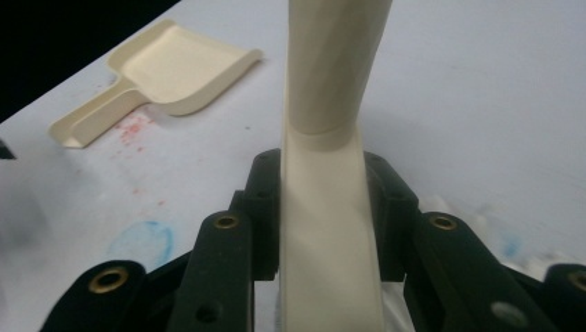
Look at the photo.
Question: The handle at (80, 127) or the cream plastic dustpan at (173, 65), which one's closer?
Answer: the handle

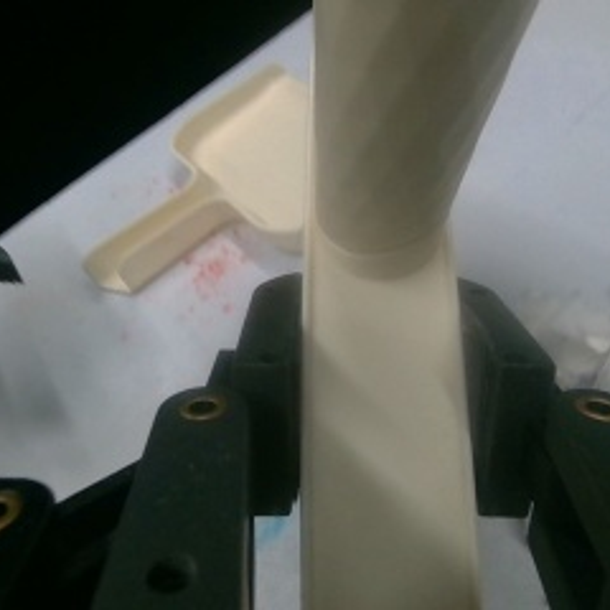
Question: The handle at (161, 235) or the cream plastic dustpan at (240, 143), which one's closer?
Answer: the handle

